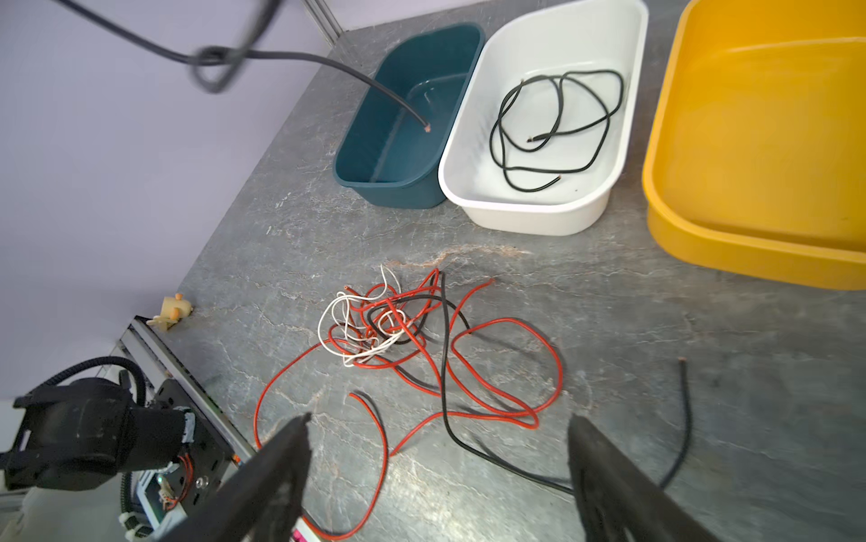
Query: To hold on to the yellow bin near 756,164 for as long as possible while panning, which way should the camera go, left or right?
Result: Right
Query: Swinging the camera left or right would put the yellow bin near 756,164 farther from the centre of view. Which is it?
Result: Left
